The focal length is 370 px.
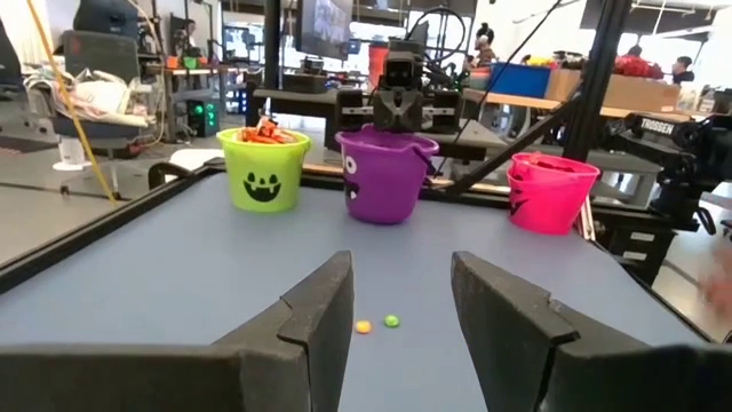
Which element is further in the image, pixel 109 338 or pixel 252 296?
pixel 252 296

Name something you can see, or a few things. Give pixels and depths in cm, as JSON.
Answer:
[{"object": "purple basket", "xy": [383, 184], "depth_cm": 56.4}]

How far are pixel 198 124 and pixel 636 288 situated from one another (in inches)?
199.95

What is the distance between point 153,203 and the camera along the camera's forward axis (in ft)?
1.928

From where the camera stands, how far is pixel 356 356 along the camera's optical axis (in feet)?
1.071

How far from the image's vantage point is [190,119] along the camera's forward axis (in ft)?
15.388

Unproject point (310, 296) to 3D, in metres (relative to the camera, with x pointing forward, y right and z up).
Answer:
(0.076, -0.012, -0.018)

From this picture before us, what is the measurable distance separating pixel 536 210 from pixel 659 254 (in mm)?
338

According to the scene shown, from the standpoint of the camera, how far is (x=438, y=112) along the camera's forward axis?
0.564 meters

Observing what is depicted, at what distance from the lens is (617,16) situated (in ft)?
2.052

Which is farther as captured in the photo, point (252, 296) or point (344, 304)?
point (252, 296)

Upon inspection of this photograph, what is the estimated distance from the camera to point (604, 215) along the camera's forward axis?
0.740m

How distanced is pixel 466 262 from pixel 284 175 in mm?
527

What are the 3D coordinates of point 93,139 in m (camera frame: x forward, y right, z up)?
(2.617, -1.964, 0.504)

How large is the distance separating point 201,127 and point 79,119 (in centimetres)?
227.7

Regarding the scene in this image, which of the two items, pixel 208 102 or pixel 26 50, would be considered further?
pixel 208 102

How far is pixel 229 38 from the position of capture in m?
4.943

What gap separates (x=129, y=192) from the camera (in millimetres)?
2833
